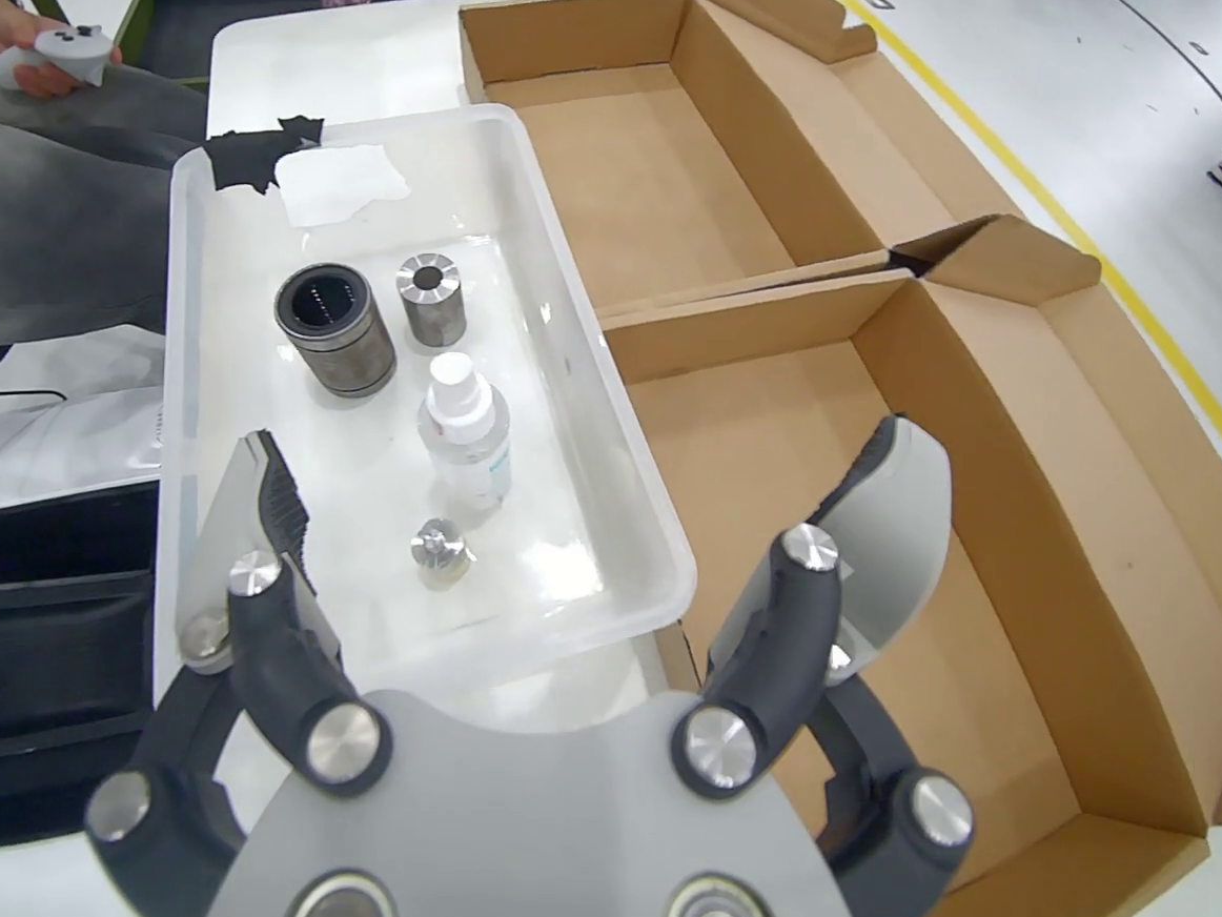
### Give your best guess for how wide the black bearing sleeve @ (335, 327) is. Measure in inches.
1.9 inches

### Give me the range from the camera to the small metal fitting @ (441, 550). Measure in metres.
0.257 metres

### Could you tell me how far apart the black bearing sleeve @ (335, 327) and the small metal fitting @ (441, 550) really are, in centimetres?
12.8 centimetres

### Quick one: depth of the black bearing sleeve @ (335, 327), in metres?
0.263 metres

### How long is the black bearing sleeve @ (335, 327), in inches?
3.2 inches

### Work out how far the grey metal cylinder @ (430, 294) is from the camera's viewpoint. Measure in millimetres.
297 millimetres

